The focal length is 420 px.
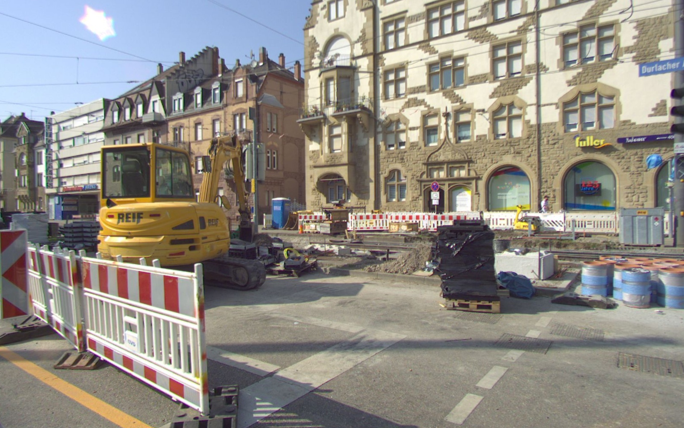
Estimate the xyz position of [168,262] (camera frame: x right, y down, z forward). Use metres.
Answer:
(-2.64, 0.72, 6.32)

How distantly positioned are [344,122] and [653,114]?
18308mm

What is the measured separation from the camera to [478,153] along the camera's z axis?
27.7 metres

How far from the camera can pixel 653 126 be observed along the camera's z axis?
22.8m

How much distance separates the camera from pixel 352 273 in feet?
29.3

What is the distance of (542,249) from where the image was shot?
25.1 feet

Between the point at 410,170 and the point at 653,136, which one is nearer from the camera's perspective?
the point at 653,136

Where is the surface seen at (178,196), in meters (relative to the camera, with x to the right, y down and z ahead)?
(-2.67, -0.27, 6.76)

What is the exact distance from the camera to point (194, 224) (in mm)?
6531

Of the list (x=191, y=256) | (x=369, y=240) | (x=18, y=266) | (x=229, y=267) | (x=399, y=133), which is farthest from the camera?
(x=399, y=133)

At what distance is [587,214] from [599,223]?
2.83m

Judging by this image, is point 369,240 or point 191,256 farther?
point 369,240

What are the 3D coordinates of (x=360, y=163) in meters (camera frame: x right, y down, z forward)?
(1.37, -3.69, 32.25)

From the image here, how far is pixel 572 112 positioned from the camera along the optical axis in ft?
81.9

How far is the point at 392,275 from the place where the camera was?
839 centimetres

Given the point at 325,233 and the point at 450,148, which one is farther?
the point at 450,148

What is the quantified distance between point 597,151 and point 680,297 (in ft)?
68.6

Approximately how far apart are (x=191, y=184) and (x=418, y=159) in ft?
78.7

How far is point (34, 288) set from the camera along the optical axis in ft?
27.3

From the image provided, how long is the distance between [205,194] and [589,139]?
2289 centimetres

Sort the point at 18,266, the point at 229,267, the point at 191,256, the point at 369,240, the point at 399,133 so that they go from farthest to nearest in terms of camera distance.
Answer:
1. the point at 399,133
2. the point at 369,240
3. the point at 229,267
4. the point at 191,256
5. the point at 18,266

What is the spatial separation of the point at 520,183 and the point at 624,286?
21.8 meters

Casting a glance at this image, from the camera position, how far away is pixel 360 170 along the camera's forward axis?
3236 centimetres
